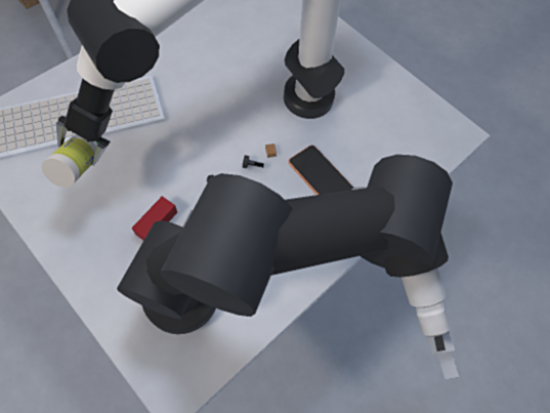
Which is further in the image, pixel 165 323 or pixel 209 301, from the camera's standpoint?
pixel 165 323

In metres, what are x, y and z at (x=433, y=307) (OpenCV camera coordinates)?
(0.200, 0.128, 0.560)

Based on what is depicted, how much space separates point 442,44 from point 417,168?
1.918 meters

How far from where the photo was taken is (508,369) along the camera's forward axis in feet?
5.033

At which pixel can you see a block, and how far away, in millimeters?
[153, 214], 880 millimeters

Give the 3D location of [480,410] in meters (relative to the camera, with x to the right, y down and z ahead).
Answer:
(0.683, 0.676, 1.473)

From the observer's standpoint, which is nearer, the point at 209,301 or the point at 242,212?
the point at 242,212

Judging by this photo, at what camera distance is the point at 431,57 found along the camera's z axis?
214.5 cm

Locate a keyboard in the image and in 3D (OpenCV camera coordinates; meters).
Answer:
[42,115], at (-0.512, -0.201, 0.989)

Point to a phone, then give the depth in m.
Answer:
[319, 171], 0.974 m

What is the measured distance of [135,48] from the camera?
61.1cm

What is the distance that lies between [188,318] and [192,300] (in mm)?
52

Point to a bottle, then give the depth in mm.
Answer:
(69,161), 726 mm

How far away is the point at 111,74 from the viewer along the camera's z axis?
0.623 metres

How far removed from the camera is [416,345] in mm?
1553

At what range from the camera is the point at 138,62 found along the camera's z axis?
2.077 ft

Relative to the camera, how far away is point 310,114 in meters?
1.023

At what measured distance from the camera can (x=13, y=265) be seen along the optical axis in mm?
1603

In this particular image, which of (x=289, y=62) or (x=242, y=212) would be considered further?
(x=289, y=62)

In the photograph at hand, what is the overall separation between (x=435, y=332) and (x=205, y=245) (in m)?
0.318

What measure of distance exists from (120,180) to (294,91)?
43.6cm
